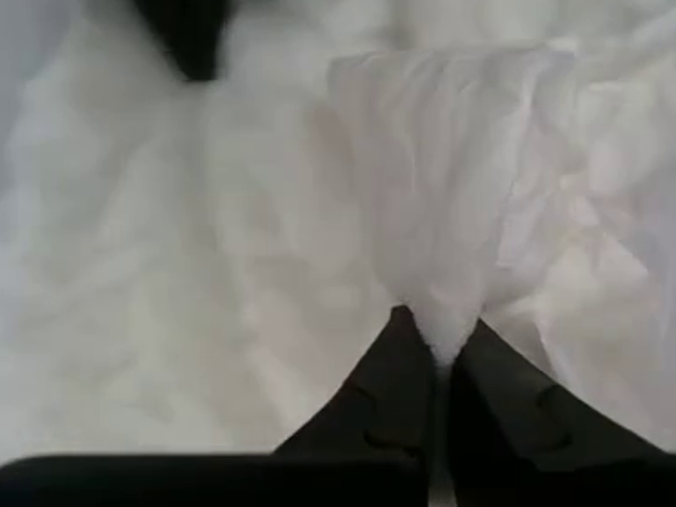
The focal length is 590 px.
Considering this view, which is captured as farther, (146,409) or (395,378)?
(146,409)

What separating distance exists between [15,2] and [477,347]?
191 millimetres

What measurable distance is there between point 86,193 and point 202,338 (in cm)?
6.1

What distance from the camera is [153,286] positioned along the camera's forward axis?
0.631 feet

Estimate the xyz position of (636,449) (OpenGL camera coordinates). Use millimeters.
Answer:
(30, -20, -58)

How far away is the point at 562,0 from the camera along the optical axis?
0.572 feet

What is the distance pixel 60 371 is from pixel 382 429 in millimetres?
161

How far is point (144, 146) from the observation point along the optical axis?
0.20 metres

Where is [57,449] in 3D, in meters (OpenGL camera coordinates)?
(-0.088, -0.062, -0.193)

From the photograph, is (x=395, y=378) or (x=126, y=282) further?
(x=126, y=282)

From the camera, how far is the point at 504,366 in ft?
0.26

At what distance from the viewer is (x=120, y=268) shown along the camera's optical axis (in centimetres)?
19.3

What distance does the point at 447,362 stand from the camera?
3.61 inches

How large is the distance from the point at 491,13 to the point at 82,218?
0.478ft

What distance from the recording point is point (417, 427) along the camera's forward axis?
2.51 inches

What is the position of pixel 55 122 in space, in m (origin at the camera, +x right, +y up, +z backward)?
(-0.092, 0.043, -0.196)

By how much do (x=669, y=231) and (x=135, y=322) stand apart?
17.8 cm

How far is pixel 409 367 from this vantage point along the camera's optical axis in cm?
7.9

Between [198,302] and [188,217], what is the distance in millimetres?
28

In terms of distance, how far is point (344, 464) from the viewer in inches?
1.40
